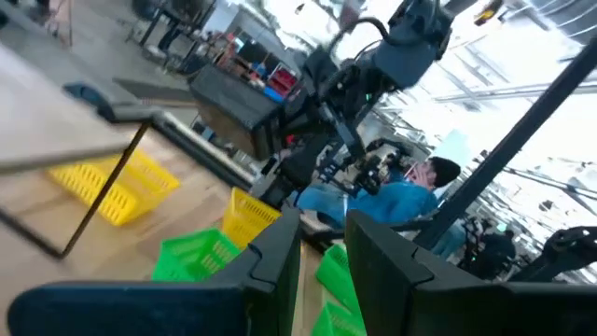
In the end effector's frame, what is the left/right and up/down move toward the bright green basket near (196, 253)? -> left by 155 mm, then down by 193 mm
